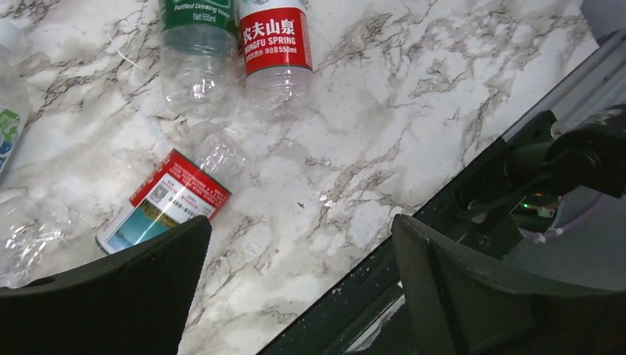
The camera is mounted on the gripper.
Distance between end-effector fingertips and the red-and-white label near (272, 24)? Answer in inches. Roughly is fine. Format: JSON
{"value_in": 8}
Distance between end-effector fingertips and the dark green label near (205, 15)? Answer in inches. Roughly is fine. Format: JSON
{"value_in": 8}
